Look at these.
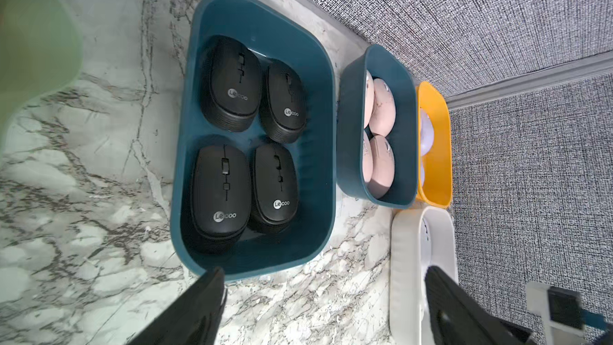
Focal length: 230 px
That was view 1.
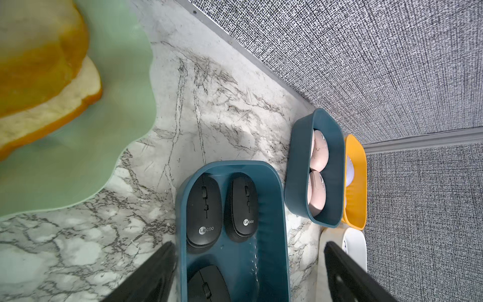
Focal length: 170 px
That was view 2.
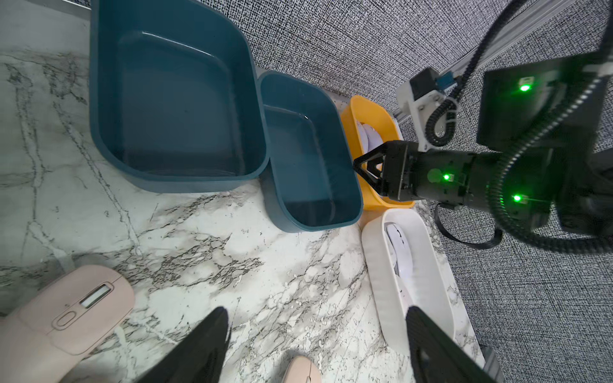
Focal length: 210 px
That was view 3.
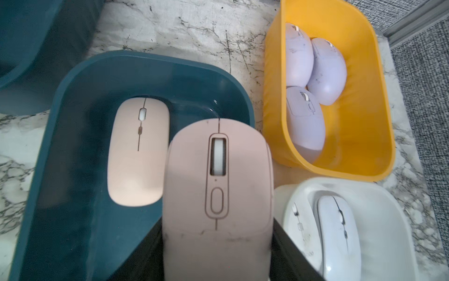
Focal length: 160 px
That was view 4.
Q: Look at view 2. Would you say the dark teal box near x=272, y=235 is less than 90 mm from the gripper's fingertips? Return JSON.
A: {"estimate": false}
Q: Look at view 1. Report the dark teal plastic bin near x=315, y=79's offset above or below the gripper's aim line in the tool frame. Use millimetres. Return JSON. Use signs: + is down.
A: {"down_mm": -22}
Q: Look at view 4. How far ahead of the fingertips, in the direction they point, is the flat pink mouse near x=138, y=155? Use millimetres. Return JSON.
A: {"estimate_mm": 67}
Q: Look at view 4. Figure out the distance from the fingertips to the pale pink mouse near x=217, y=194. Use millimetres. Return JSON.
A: {"estimate_mm": 37}
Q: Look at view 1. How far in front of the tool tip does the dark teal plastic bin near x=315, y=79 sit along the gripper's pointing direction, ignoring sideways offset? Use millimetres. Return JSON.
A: {"estimate_mm": 262}
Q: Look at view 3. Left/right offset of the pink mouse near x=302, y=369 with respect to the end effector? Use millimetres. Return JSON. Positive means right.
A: {"right_mm": -13}
